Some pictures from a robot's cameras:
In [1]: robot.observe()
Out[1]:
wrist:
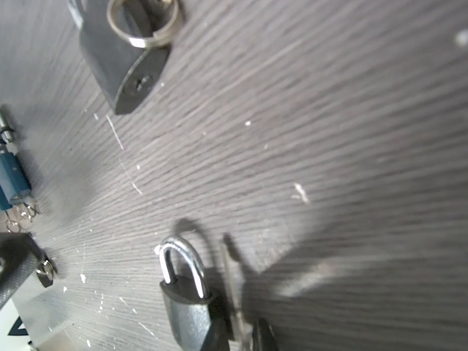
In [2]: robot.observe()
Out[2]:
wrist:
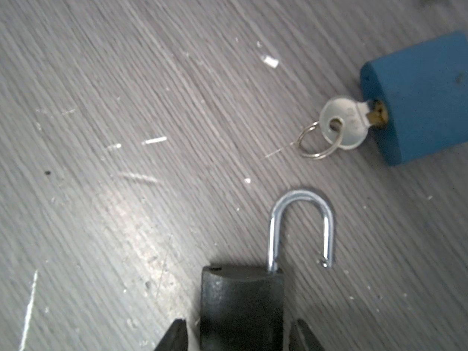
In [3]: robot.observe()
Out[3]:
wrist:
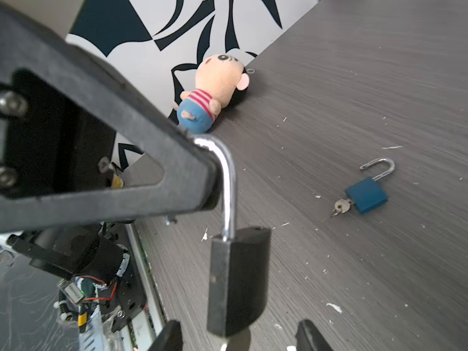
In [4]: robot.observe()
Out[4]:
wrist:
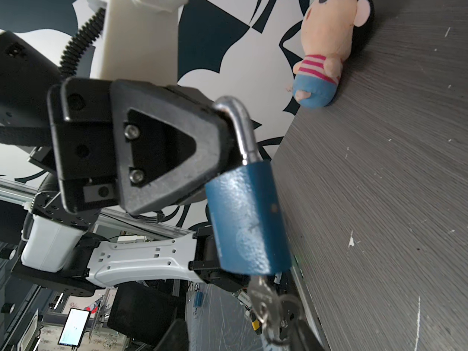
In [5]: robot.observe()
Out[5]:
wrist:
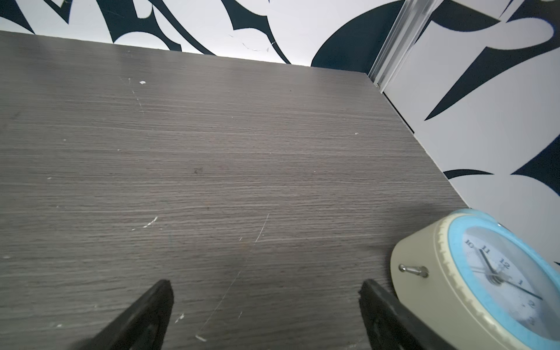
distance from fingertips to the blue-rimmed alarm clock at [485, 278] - 13.2 cm.
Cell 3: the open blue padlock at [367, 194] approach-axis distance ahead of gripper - 20.5 cm.
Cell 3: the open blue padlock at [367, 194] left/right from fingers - 15.8 cm right.
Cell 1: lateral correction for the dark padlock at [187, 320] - Left.
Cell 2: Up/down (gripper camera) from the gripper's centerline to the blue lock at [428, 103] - Up.
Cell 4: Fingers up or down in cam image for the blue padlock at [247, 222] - Up.
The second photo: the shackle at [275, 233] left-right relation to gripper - Right.
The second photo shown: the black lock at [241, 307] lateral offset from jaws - 0.2 cm right.
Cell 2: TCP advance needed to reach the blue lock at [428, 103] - 2.8 cm.
